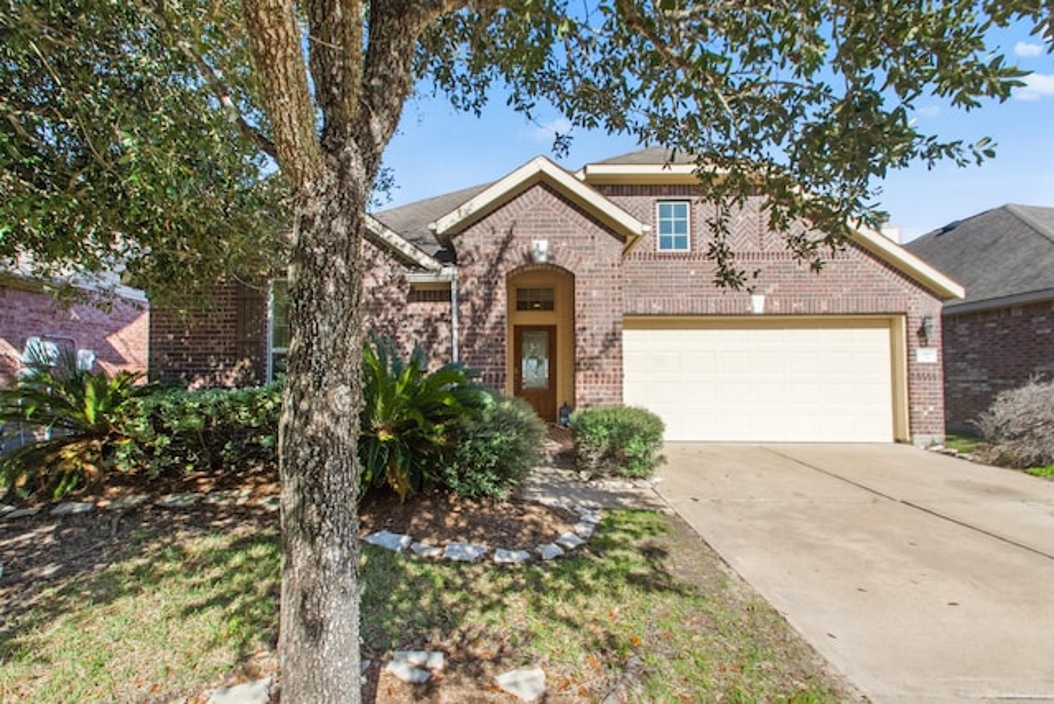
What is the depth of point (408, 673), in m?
2.729
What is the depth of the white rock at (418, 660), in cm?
283.8
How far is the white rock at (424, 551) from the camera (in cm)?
419.5
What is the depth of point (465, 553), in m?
4.168
